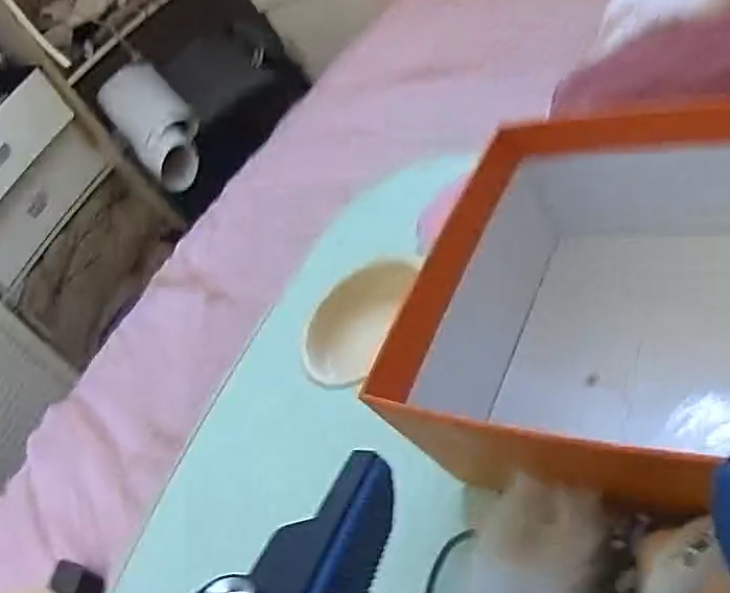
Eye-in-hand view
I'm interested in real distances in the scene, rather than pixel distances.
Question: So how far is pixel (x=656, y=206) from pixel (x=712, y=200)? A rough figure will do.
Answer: ~24 millimeters

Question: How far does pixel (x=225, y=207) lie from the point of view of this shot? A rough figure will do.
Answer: ~1020 millimeters

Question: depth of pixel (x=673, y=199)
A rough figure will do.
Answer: ~230 millimeters

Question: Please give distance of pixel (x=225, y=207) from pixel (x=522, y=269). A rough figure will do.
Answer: ~823 millimeters

